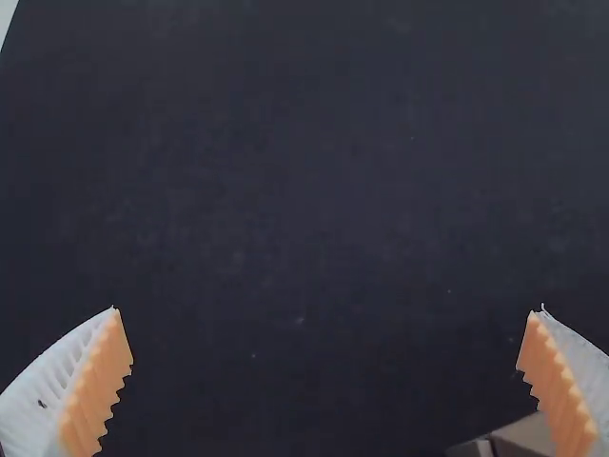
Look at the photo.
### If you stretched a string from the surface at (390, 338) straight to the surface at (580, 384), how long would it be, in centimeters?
22.2 centimeters

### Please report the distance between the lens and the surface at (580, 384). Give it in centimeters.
9.6 centimeters

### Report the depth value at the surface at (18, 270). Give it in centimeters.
34.6 centimeters

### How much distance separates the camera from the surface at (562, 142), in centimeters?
37.9 centimeters

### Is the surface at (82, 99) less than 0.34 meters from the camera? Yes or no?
No

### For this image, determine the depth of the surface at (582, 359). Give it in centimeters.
10.3 centimeters

